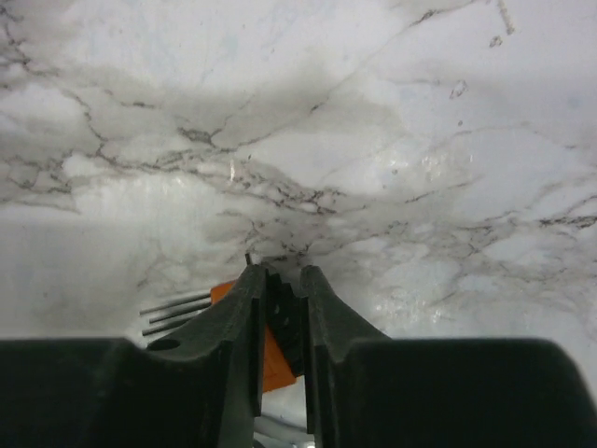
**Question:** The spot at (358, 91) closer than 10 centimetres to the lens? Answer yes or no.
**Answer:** no

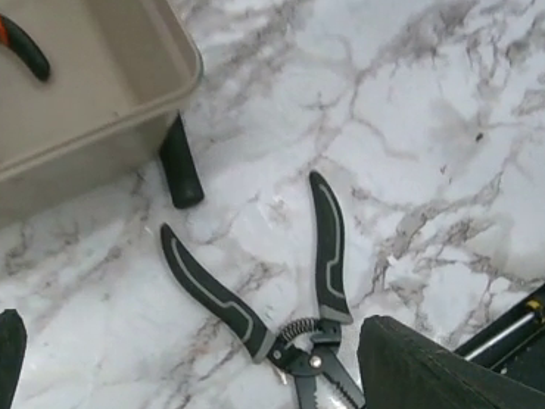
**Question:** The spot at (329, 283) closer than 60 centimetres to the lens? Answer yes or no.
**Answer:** yes

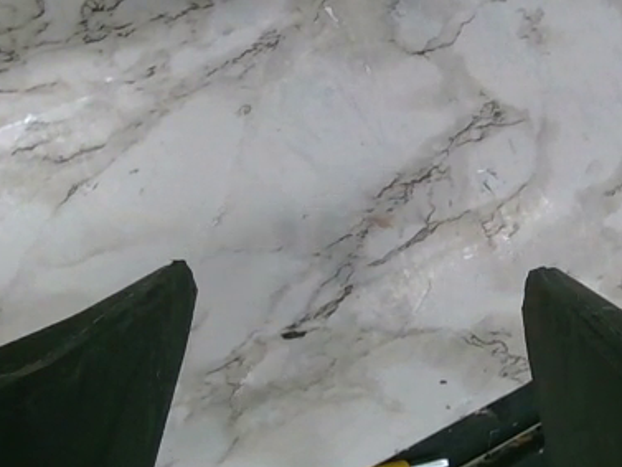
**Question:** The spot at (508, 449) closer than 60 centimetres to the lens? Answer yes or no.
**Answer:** yes

